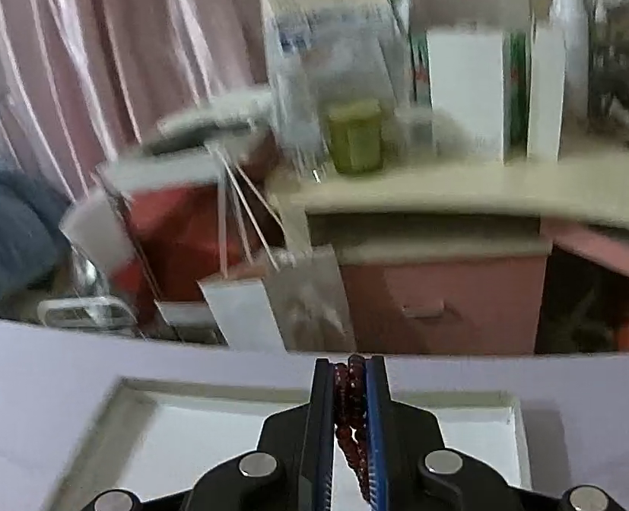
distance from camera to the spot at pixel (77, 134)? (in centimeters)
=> 100.4 centimeters
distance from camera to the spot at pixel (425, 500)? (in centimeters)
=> 6.8 centimeters
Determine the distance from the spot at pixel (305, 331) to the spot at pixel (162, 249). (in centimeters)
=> 25.8 centimeters
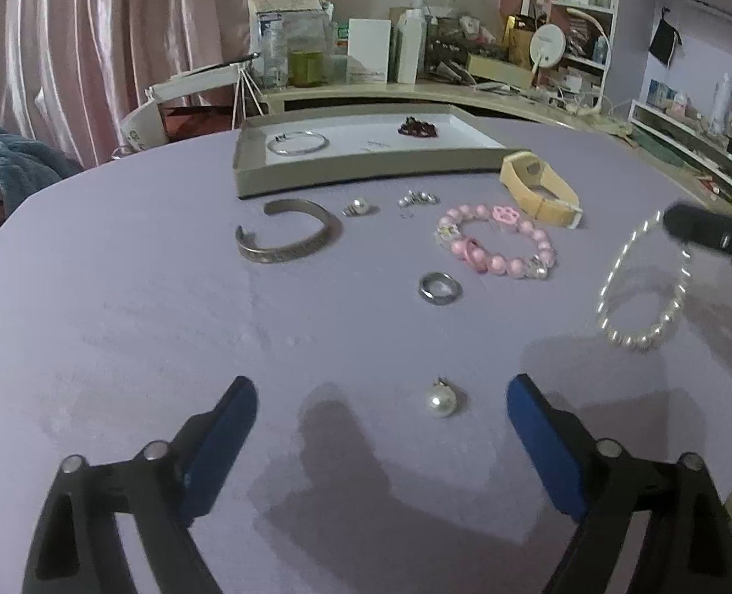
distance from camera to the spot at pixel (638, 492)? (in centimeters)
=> 4.6 centimeters
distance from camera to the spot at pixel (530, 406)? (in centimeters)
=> 9.0 centimeters
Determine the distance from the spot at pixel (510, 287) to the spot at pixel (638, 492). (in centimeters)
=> 15.5 centimeters
